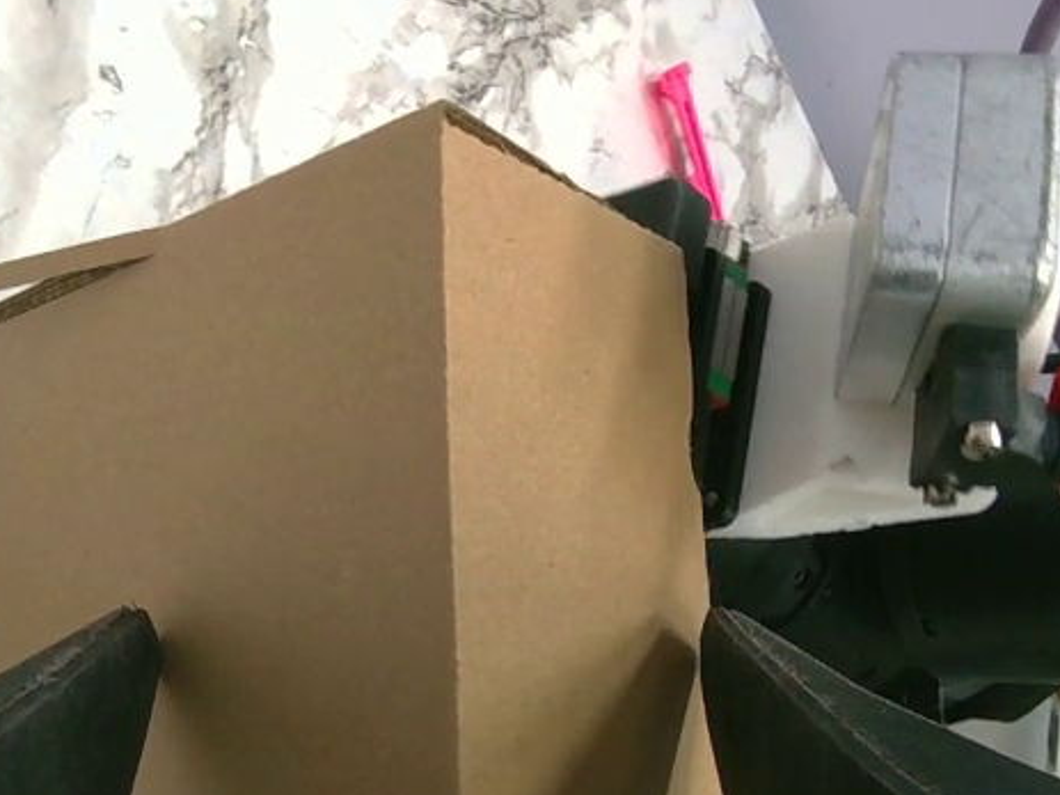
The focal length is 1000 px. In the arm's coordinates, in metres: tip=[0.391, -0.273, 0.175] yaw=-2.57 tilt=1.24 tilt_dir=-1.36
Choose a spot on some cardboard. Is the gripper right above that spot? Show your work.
Cardboard: pixel (312, 436)
Going straight down, the gripper lands at: (425, 631)
Error right in the picture ≈ -0.026 m
Error up in the picture ≈ 0.024 m
Picture right, in the arm's axes = (cos(yaw), sin(yaw)) = (cos(-2.57), sin(-2.57)) = (-0.841, -0.541)
Picture up, in the arm's axes = (-sin(yaw), cos(yaw)) = (0.541, -0.841)
Move = error right × picture right + error up × picture up = -0.026 × (-0.841, -0.541) + 0.024 × (0.541, -0.841) = (0.035, -0.006) m
New position = tip + move = (0.391, -0.273) + (0.035, -0.006) = (0.426, -0.279) m
Distance to move = √(0.035² + (-0.006)²) = 0.036 m
Lined up (within 0.02 m)? 0.036 ≥ 0.02, so no
